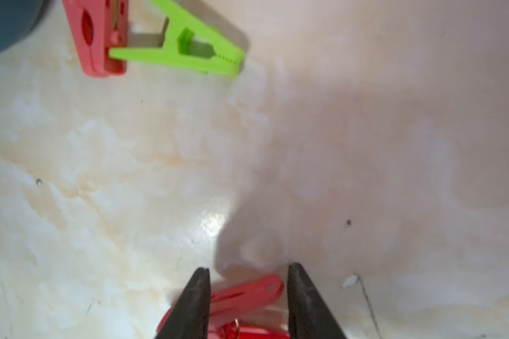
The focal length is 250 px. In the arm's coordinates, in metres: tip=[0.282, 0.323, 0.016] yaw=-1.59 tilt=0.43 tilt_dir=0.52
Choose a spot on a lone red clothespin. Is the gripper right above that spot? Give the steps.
Lone red clothespin: pixel (248, 295)
Spot straight below the gripper: (254, 278)
Gap right in the picture ≈ -0.002 m
Gap up in the picture ≈ -0.005 m
Picture right, in the arm's axes = (cos(yaw), sin(yaw)) = (cos(-1.59), sin(-1.59)) = (-0.019, -1.000)
Picture up, in the arm's axes = (-sin(yaw), cos(yaw)) = (1.000, -0.019)
Move = gap right × picture right + gap up × picture up = -0.002 × (-0.019, -1.000) + (-0.005) × (1.000, -0.019) = (-0.005, 0.002) m
Goal = tip + move = (0.282, 0.323) + (-0.005, 0.002) = (0.277, 0.325) m
Distance to move = √((-0.005)² + 0.002²) = 0.005 m
Lined up (within 0.02 m)? 0.005 < 0.02, so yes
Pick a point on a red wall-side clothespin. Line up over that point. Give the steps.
Red wall-side clothespin: pixel (95, 12)
Spot straight below the gripper: (254, 278)
Gap right in the picture ≈ -0.056 m
Gap up in the picture ≈ 0.094 m
Picture right, in the arm's axes = (cos(yaw), sin(yaw)) = (cos(-1.59), sin(-1.59)) = (-0.019, -1.000)
Picture up, in the arm's axes = (-sin(yaw), cos(yaw)) = (1.000, -0.019)
Move = gap right × picture right + gap up × picture up = -0.056 × (-0.019, -1.000) + 0.094 × (1.000, -0.019) = (0.095, 0.054) m
Goal = tip + move = (0.282, 0.323) + (0.095, 0.054) = (0.377, 0.377) m
Distance to move = √(0.095² + 0.054²) = 0.109 m
Already lined up (within 0.02 m)? 0.109 ≥ 0.02, so no
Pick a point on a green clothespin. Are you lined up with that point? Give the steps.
Green clothespin: pixel (179, 42)
Spot straight below the gripper: (254, 278)
Gap right in the picture ≈ -0.026 m
Gap up in the picture ≈ 0.085 m
Picture right, in the arm's axes = (cos(yaw), sin(yaw)) = (cos(-1.59), sin(-1.59)) = (-0.019, -1.000)
Picture up, in the arm's axes = (-sin(yaw), cos(yaw)) = (1.000, -0.019)
Move = gap right × picture right + gap up × picture up = -0.026 × (-0.019, -1.000) + 0.085 × (1.000, -0.019) = (0.085, 0.024) m
Goal = tip + move = (0.282, 0.323) + (0.085, 0.024) = (0.367, 0.347) m
Distance to move = √(0.085² + 0.024²) = 0.088 m
Lined up (within 0.02 m)? 0.088 ≥ 0.02, so no
